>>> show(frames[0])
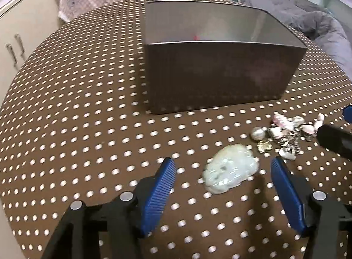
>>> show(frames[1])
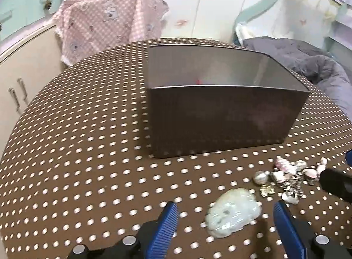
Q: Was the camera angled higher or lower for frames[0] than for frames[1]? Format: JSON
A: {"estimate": "lower"}
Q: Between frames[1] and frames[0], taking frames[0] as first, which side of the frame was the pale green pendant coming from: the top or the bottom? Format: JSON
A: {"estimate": "the top"}
